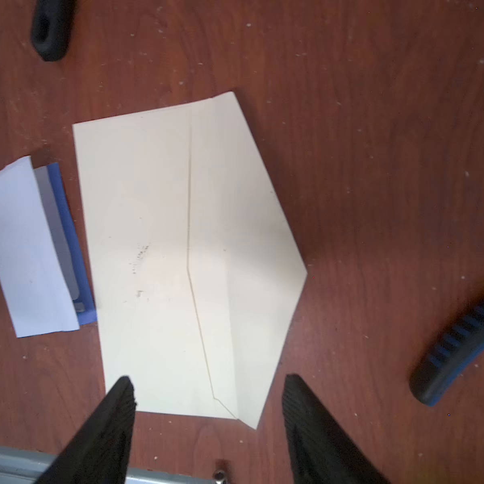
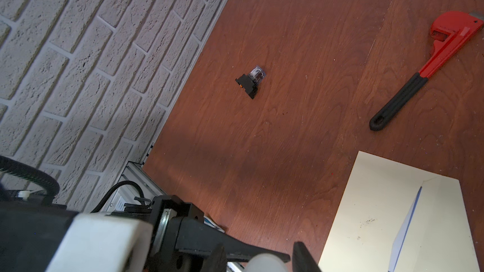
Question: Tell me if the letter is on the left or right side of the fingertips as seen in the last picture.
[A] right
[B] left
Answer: [A]

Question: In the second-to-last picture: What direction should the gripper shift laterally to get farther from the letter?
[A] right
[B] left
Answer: [A]

